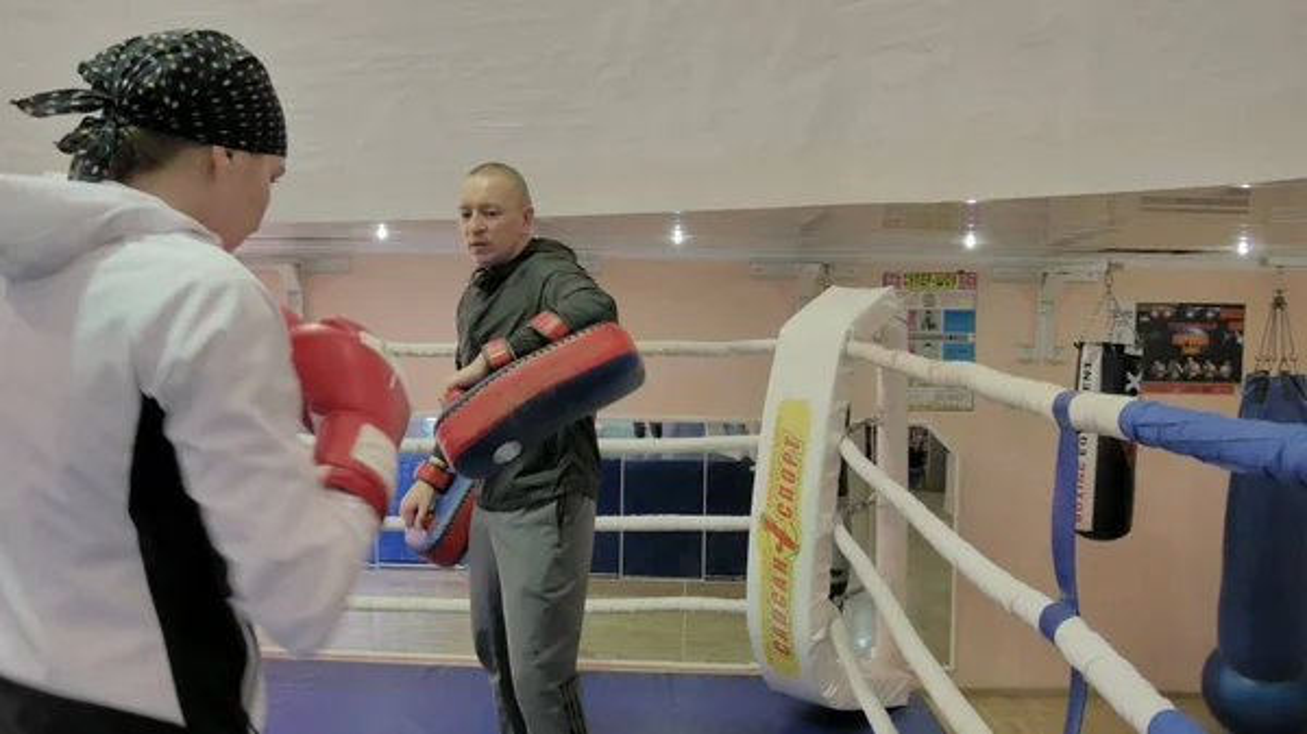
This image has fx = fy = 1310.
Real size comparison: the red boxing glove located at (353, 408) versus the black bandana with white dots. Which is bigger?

the black bandana with white dots

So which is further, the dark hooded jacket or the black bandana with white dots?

the dark hooded jacket

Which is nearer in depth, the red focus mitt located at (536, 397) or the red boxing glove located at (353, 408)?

the red boxing glove

